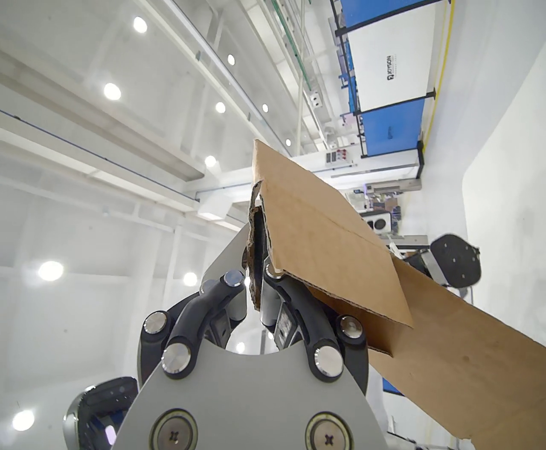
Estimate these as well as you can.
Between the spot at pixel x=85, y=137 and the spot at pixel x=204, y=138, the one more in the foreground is the spot at pixel x=85, y=137.
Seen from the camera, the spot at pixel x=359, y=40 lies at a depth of 2.22 meters.
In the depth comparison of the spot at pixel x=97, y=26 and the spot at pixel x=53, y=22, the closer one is the spot at pixel x=53, y=22.
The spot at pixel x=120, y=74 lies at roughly 2.75 meters from the camera.
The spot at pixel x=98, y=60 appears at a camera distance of 2.52 meters.
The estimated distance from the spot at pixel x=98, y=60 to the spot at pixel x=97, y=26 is 0.49 meters.
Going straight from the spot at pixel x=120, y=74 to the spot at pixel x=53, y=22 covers 0.90 meters.
